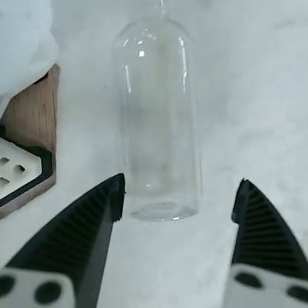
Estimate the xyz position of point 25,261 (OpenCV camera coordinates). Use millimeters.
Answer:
(-37, 31, 82)

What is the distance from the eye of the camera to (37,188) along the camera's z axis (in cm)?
16.3

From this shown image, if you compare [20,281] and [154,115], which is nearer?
[20,281]

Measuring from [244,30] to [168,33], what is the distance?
0.047 m

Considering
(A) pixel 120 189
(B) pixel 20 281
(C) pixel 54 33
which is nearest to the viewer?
(B) pixel 20 281

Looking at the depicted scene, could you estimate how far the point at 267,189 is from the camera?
18.5cm

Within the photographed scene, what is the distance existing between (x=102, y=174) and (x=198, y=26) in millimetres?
105

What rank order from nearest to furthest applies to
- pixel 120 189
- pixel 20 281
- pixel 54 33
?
pixel 20 281, pixel 120 189, pixel 54 33

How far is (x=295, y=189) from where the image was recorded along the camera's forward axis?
18.8 cm

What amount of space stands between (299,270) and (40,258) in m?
0.075

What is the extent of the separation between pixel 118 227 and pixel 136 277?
33 mm

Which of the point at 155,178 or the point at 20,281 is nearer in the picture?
the point at 20,281

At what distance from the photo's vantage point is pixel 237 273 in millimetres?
79

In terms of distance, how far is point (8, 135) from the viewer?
161 millimetres

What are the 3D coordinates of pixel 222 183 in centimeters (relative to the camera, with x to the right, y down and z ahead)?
(4.3, 1.8, 18.0)

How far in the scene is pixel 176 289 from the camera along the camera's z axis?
179 mm

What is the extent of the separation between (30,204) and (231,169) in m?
0.121

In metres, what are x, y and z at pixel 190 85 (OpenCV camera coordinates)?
(0.022, -0.041, 0.174)

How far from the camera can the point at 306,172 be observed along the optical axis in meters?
0.188

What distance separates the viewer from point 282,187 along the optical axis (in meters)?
0.186

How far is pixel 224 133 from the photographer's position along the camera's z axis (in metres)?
0.179

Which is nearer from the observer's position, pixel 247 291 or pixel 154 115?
pixel 247 291

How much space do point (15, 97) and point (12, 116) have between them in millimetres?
11
